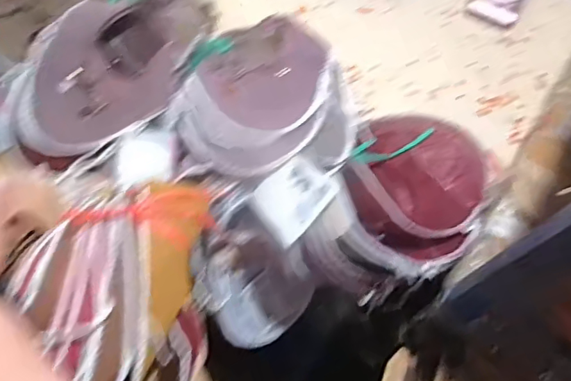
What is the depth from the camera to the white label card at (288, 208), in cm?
52.9
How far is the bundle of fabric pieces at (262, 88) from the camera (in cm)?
59.9
